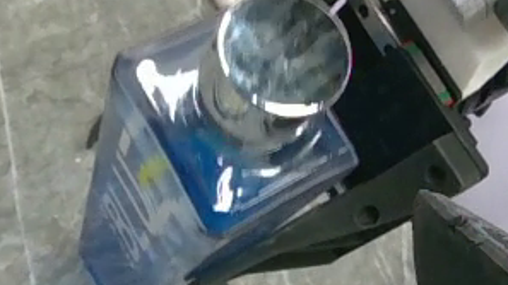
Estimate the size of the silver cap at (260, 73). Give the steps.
Real size ≈ 3.9 cm
Endpoints: (211, 115), (331, 13)
Size in the image = √((331 - 211)² + (115 - 13)²) = 157 px
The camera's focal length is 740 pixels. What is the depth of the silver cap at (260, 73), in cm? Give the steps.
Depth = focal length × real size / size in the image = 740 × 3.9 / 157 = 18.4 cm
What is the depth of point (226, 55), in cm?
17.4
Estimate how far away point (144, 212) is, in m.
0.246
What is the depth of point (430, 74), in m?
0.287
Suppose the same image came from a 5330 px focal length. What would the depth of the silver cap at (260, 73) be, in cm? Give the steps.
Depth = focal length × real size / size in the image = 5330 × 3.9 / 157 = 132.4 cm
